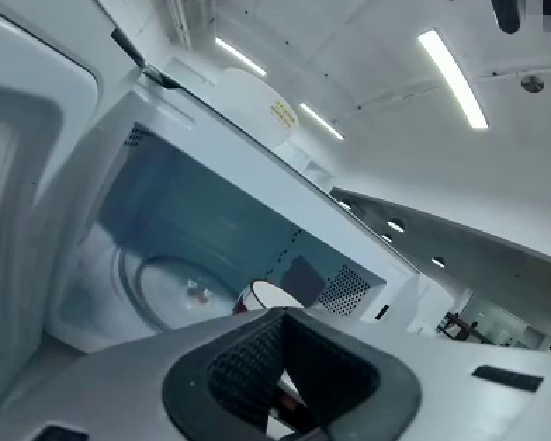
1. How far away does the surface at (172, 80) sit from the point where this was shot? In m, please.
0.102 m
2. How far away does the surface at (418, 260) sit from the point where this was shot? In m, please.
5.262 m
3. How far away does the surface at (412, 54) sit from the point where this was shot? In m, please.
2.167 m
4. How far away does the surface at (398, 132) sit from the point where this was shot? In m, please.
4.013 m
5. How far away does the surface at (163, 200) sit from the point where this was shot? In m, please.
0.344 m
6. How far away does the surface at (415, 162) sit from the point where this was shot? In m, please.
3.636 m
